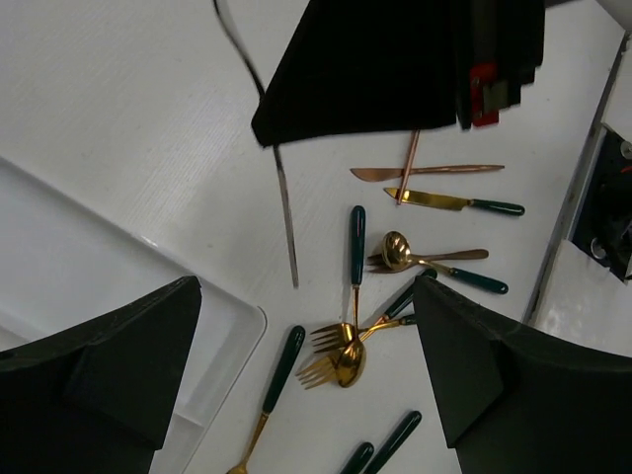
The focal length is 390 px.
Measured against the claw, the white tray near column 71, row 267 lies left.
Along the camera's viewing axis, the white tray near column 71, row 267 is 0.317 metres out.
